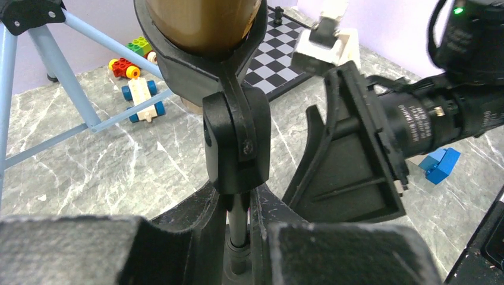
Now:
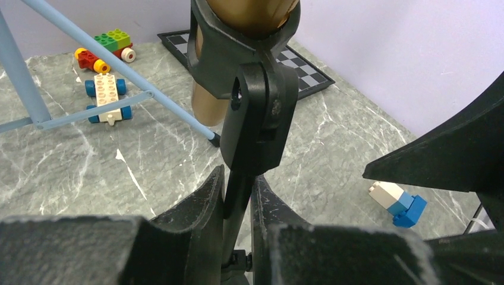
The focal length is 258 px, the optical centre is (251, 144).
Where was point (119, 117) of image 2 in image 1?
[154, 114]
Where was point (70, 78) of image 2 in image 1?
[108, 87]
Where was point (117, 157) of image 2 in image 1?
[159, 148]
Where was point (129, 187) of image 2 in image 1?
[173, 172]
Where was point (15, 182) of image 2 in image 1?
[83, 178]
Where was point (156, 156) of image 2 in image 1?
[191, 143]
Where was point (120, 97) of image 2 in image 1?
[152, 96]
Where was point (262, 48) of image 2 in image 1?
moved
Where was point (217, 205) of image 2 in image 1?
on the gripper
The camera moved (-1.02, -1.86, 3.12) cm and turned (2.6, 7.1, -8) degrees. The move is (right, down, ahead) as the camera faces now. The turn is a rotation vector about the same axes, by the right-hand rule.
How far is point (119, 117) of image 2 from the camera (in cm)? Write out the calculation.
Match in image 1: (154, 114)
Lens distortion: small
Without the rotation = (154, 114) rotated by (-2.6, -7.1, 8) degrees = (121, 108)
Shift in y = 108 - 117 = -9 px, too small to triangulate
Estimated depth: about 41.5 cm
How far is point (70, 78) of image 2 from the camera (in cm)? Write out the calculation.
Match in image 1: (108, 87)
Lens distortion: small
Without the rotation = (108, 87) rotated by (-2.6, -7.1, 8) degrees = (74, 72)
Shift in y = 72 - 78 = -6 px, too small to triangulate
Estimated depth: about 46.3 cm
